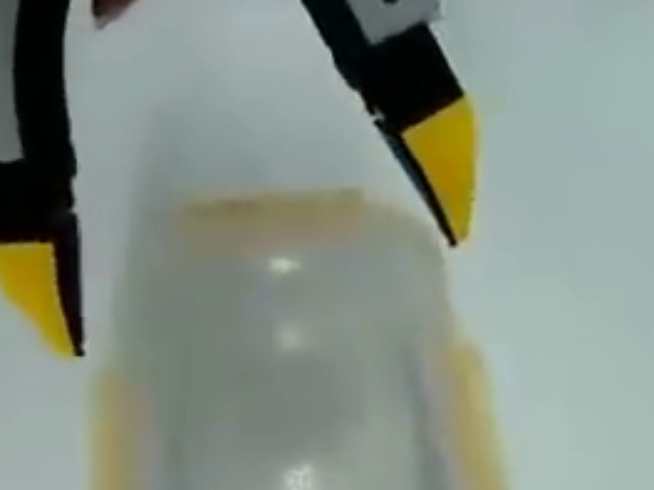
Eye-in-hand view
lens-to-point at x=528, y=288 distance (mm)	254
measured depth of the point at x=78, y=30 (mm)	433
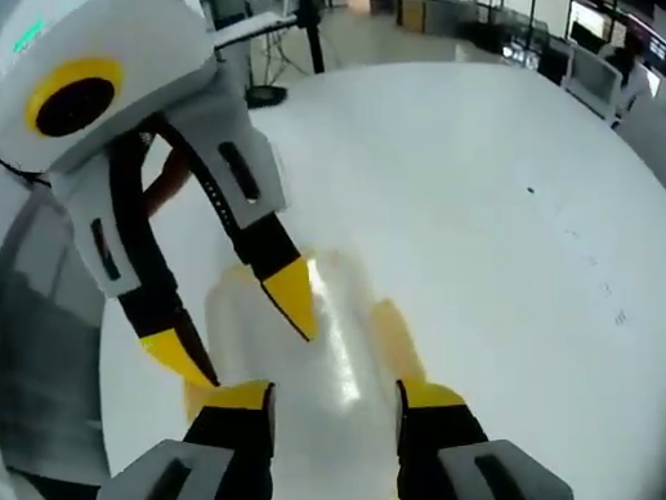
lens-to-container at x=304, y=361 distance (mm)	212
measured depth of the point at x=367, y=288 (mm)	243
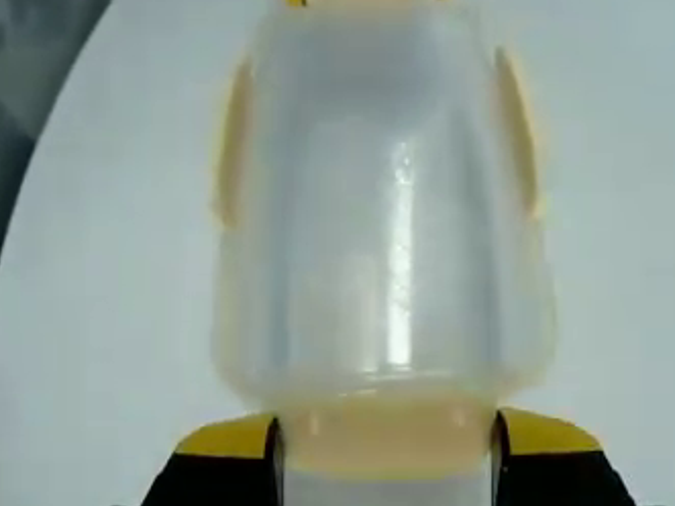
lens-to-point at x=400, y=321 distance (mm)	183
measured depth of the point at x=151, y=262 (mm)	230
